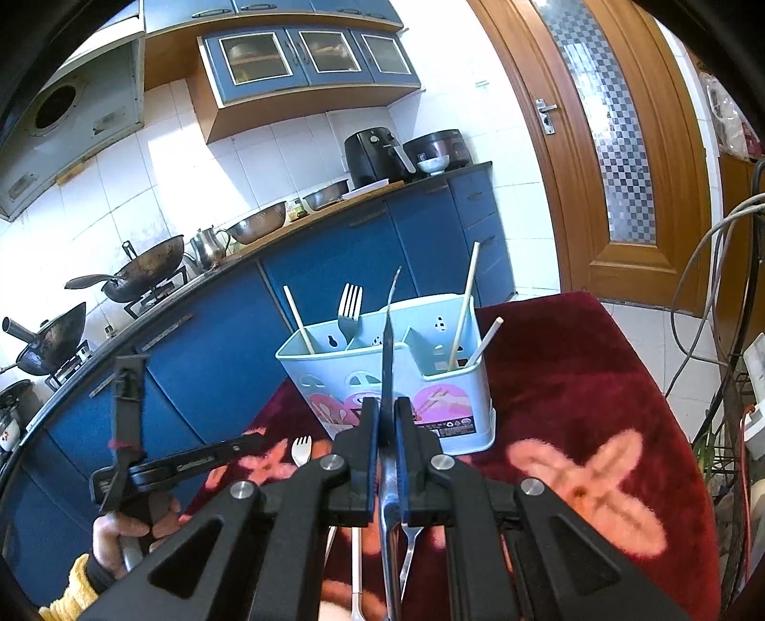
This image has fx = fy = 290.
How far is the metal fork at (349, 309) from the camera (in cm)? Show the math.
Physical span ≈ 5.9 cm
Edge pixels: (345, 339), (353, 285)
Span in pixels = √((353 − 345)² + (339 − 285)²) = 55 px
Distance from the camera = focal length × physical span ÷ span in pixels = 290 × 5.9 ÷ 55 = 31.1 cm
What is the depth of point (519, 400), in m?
0.301
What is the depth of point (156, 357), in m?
0.535
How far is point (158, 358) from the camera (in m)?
0.539
